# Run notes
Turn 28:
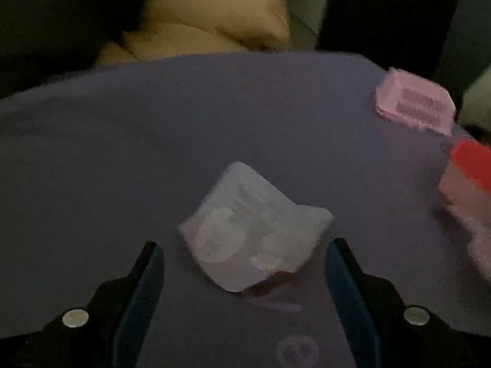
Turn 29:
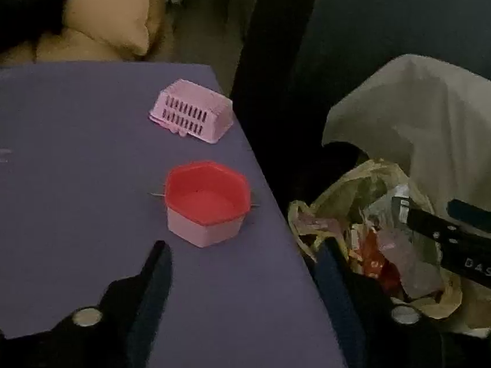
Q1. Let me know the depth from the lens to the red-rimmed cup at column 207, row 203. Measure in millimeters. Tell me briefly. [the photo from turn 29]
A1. That's 271 mm.

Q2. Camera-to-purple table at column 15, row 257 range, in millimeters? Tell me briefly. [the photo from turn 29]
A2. That's 215 mm.

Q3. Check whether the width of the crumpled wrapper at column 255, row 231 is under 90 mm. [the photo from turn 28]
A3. yes

